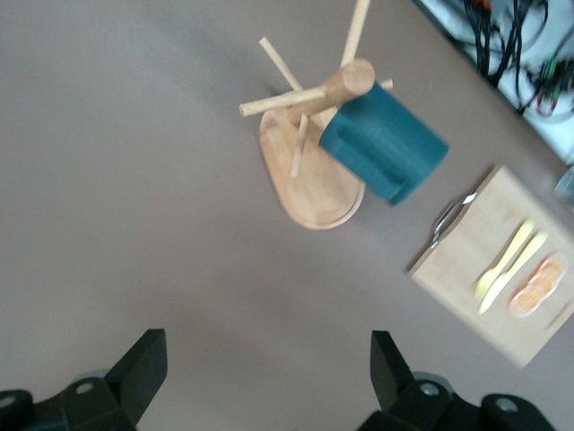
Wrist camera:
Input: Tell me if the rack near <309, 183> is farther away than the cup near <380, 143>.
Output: yes
